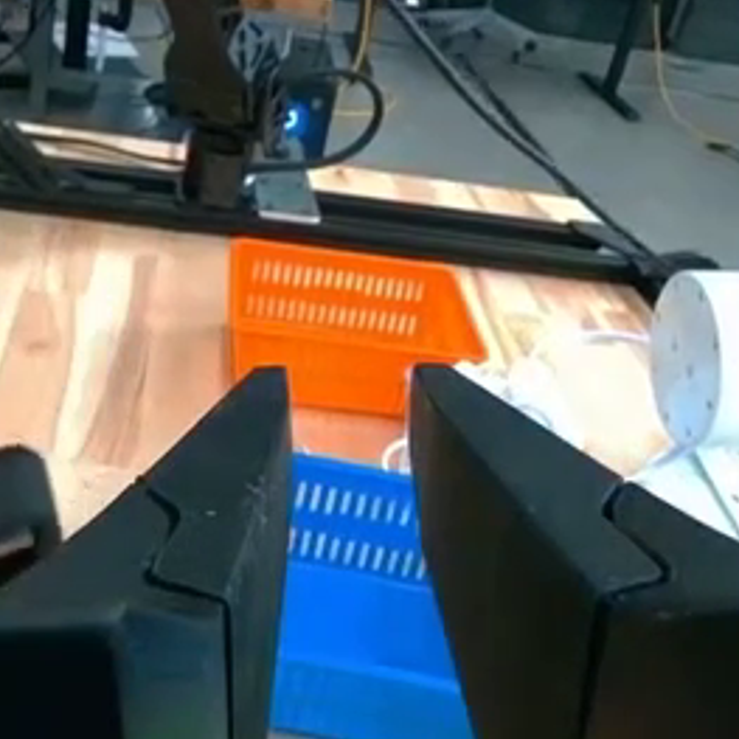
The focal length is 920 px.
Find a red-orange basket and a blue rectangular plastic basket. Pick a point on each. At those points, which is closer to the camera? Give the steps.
Red-orange basket: pixel (377, 310), depth: about 62.9 cm
Blue rectangular plastic basket: pixel (363, 672), depth: about 32.3 cm
Comparison: 32.3 < 62.9
Answer: blue rectangular plastic basket
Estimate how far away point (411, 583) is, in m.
0.435
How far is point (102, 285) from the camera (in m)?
0.636
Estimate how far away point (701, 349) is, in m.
0.453
